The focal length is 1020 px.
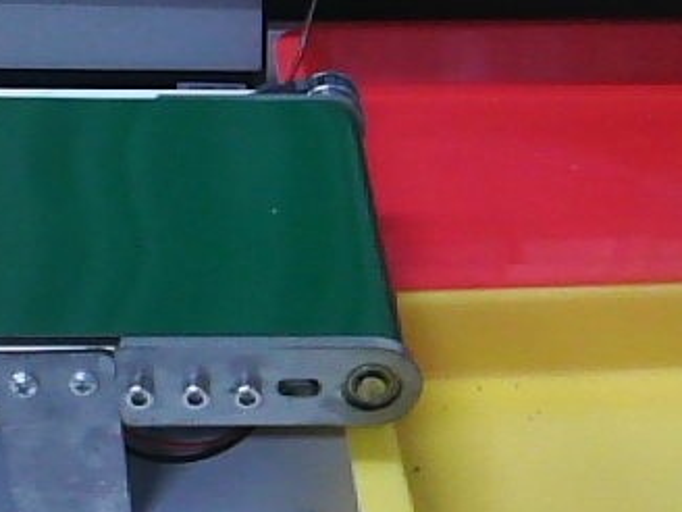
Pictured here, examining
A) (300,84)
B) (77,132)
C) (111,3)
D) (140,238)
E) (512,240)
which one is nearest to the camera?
(140,238)

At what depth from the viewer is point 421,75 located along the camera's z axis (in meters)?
0.573

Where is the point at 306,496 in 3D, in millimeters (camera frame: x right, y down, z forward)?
(-11, 75, 314)

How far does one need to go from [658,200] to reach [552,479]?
0.656 ft

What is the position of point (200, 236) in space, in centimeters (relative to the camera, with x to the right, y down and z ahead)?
(-4.3, -0.6, 31.0)

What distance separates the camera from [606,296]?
363 mm

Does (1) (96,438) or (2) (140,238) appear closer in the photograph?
(1) (96,438)

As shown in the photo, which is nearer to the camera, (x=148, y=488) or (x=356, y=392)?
(x=356, y=392)

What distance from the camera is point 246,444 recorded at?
33.2 cm

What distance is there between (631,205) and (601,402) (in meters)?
0.147

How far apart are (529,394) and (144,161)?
155 millimetres

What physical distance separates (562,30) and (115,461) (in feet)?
1.256

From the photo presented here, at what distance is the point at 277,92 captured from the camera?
40.8 cm

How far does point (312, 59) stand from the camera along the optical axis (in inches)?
21.81

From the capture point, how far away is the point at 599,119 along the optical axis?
551mm

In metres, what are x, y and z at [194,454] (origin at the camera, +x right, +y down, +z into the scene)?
(-0.047, 0.064, 0.322)

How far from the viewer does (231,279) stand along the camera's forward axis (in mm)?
291

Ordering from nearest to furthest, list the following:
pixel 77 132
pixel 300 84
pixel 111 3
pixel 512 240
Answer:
pixel 77 132 < pixel 300 84 < pixel 512 240 < pixel 111 3

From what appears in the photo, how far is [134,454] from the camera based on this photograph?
12.65 inches

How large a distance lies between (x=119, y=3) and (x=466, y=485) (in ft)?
1.113

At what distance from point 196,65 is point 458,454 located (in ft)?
1.038

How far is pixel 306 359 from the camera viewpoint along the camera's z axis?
267 millimetres

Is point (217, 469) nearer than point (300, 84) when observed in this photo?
Yes
